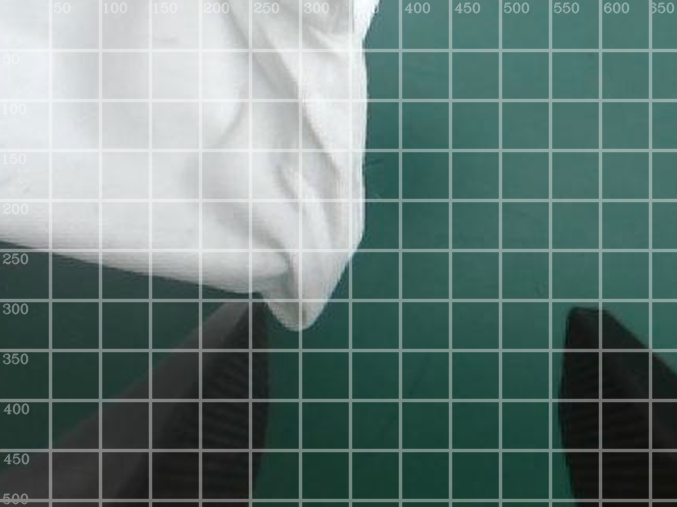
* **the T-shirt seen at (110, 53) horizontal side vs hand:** left
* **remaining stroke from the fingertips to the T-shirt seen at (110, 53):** 3.8 in
